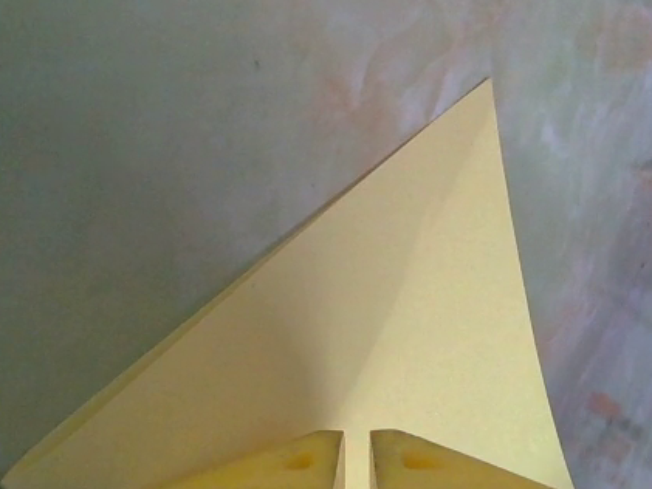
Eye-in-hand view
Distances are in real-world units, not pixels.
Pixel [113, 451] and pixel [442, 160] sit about 70 millimetres from each other.
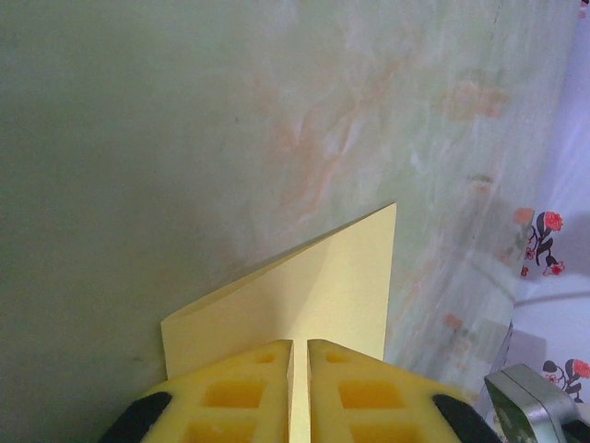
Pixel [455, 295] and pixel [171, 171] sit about 233 millimetres from each other.
